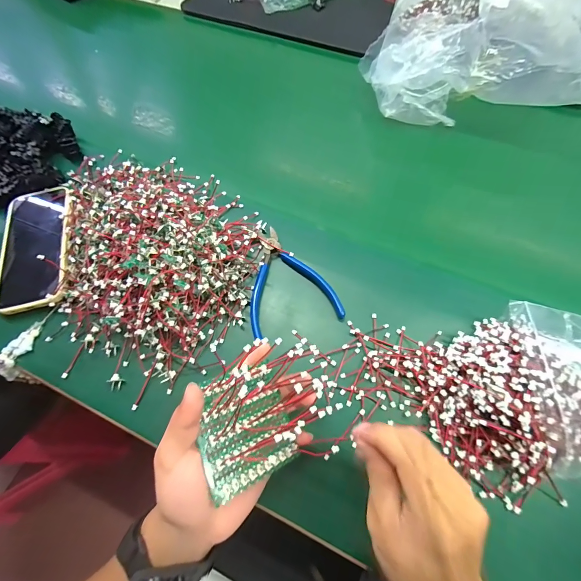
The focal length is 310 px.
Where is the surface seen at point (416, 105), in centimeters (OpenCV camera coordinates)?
(19.7, -29.0, 48.5)

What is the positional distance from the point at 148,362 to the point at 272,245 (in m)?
0.191

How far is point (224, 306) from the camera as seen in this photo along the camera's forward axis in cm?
34.1

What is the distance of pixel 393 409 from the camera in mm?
305

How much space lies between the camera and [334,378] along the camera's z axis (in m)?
0.320

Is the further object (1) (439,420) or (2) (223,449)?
(1) (439,420)

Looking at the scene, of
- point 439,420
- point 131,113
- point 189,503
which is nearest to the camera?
point 189,503

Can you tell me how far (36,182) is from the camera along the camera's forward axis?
0.413 metres

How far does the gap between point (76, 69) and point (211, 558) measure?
1091 mm

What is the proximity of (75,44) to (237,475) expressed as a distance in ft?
3.373

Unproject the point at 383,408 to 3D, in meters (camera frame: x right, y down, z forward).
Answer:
(0.092, 0.117, 0.306)

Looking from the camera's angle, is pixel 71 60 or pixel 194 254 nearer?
pixel 194 254

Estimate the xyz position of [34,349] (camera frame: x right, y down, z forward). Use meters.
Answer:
(-0.283, 0.065, 0.342)

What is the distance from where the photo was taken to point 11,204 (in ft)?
1.358

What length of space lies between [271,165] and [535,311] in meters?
0.752

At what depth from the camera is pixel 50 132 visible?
0.446 m

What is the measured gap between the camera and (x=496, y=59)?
0.415 m

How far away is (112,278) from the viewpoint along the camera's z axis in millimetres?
332

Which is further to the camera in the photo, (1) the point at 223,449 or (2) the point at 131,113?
(2) the point at 131,113

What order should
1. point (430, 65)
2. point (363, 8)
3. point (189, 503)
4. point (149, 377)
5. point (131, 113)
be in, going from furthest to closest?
point (131, 113)
point (363, 8)
point (430, 65)
point (149, 377)
point (189, 503)

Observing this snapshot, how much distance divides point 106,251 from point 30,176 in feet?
0.571

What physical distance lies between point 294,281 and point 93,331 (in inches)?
9.10

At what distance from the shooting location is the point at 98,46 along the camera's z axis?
0.783 meters
